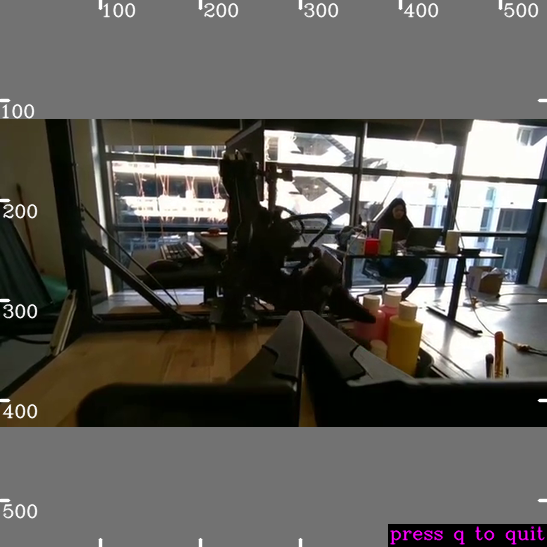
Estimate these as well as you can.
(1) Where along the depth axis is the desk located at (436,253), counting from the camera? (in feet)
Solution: ~8.2 ft
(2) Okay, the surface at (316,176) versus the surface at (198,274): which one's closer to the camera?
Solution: the surface at (198,274)
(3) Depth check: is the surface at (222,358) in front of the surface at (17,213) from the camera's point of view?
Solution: yes
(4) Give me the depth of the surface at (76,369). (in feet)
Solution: ~1.7 ft
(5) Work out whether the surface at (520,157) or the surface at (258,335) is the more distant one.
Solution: the surface at (520,157)
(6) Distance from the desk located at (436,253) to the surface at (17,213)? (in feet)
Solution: ~14.5 ft
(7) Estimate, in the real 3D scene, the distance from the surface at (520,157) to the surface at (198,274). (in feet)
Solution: ~16.4 ft
